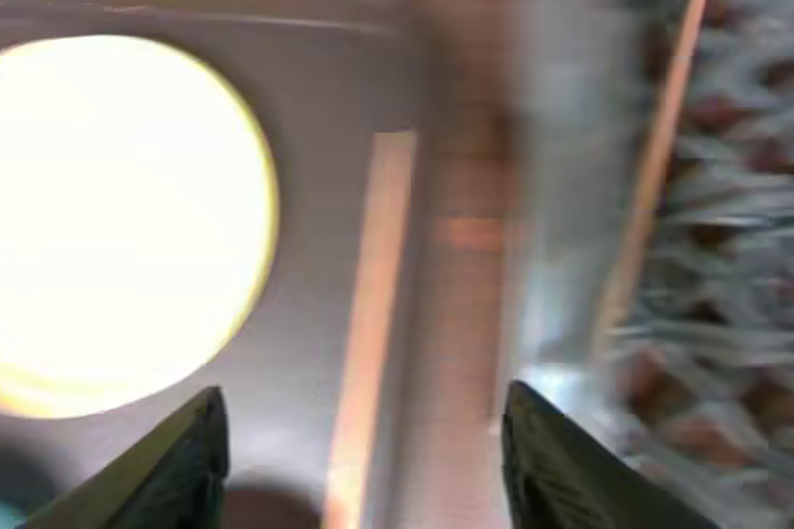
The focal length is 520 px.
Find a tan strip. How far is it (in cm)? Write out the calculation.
Location: (385, 211)
Edge pixels: (351, 327), (389, 332)
Size in pixels = sqrt((389 - 351)^2 + (332 - 327)^2) = 38 px
Real size ≈ 1.9 cm
Depth = focal length * real size / size in pixels = 520 * 1.9 / 38 = 26.0 cm
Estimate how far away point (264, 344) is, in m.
0.26
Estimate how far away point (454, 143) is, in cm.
26.5
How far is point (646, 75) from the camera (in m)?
0.25
